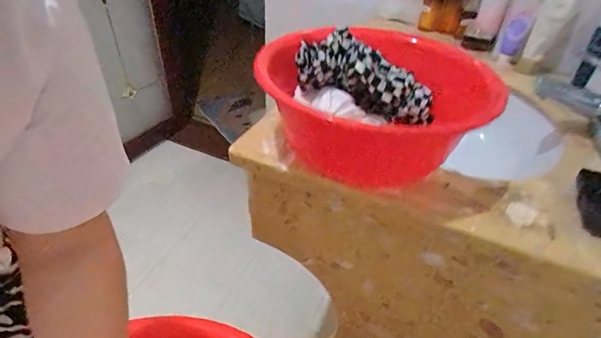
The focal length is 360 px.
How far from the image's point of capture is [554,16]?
66.4cm

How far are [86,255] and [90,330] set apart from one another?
72 mm

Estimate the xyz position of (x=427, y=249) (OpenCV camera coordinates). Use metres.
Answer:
(0.171, 0.108, 0.480)

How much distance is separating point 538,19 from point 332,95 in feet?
1.578

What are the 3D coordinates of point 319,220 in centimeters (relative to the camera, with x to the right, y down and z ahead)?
(2.9, 7.9, 55.1)

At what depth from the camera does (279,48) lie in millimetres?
530

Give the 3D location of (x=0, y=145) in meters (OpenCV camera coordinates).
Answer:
(-0.167, -0.013, 0.198)

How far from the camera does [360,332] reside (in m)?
0.683

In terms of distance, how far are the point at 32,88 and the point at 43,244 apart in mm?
214

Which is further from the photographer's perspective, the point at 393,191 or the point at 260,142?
the point at 260,142

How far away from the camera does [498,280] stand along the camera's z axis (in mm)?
459

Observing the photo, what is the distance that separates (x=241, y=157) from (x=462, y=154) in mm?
526

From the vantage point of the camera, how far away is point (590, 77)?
0.660 metres

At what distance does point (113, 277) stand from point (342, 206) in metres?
0.292

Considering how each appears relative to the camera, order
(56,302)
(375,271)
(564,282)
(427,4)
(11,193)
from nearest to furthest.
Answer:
(11,193), (56,302), (564,282), (375,271), (427,4)

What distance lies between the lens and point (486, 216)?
1.451ft

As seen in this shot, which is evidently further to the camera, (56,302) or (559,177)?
(559,177)

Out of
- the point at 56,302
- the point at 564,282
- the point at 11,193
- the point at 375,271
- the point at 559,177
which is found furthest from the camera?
the point at 375,271

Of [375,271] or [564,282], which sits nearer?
[564,282]

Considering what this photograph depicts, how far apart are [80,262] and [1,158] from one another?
18.3 centimetres

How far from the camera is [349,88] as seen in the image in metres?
0.517

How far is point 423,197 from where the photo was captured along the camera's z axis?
0.449 meters

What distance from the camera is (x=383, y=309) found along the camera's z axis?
61.3 cm
